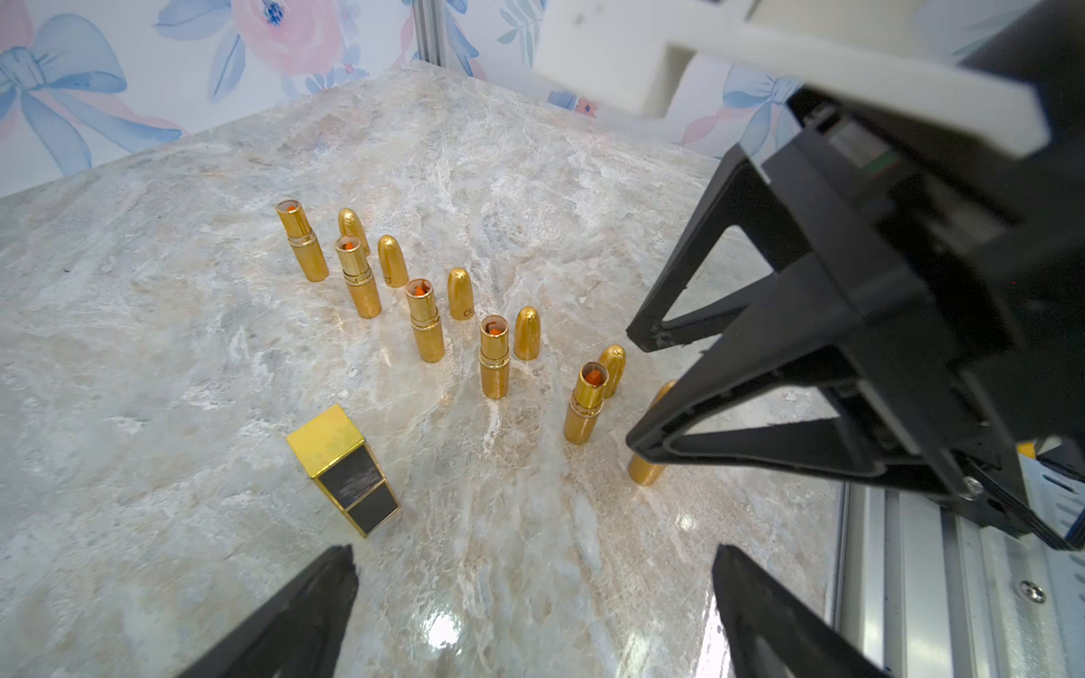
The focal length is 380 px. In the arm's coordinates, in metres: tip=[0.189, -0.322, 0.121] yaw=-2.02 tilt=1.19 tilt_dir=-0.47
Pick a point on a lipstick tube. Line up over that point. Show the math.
Lipstick tube: at (420, 290)
Spot straight below the gripper: (523, 627)
Error right in the picture ≈ -0.071 m
Error up in the picture ≈ 0.156 m
Picture right, in the arm's axes = (cos(yaw), sin(yaw)) = (cos(-2.02), sin(-2.02)) = (-0.434, -0.901)
Picture up, in the arm's axes = (-sin(yaw), cos(yaw)) = (0.901, -0.434)
Move = error right × picture right + error up × picture up = -0.071 × (-0.434, -0.901) + 0.156 × (0.901, -0.434) = (0.171, -0.004) m
New position = tip + move = (0.189, -0.322) + (0.171, -0.004) = (0.360, -0.326) m
Distance to move = √(0.171² + (-0.004)²) = 0.171 m
Already lined up (within 0.02 m)? 0.171 ≥ 0.02, so no
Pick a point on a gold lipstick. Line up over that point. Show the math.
Gold lipstick: at (291, 213)
Spot straight below the gripper: (523, 627)
Error right in the picture ≈ -0.176 m
Error up in the picture ≈ 0.225 m
Picture right, in the arm's axes = (cos(yaw), sin(yaw)) = (cos(-2.02), sin(-2.02)) = (-0.434, -0.901)
Picture up, in the arm's axes = (-sin(yaw), cos(yaw)) = (0.901, -0.434)
Move = error right × picture right + error up × picture up = -0.176 × (-0.434, -0.901) + 0.225 × (0.901, -0.434) = (0.279, 0.061) m
New position = tip + move = (0.189, -0.322) + (0.279, 0.061) = (0.468, -0.261) m
Distance to move = √(0.279² + 0.061²) = 0.286 m
Already lined up (within 0.02 m)? 0.286 ≥ 0.02, so no
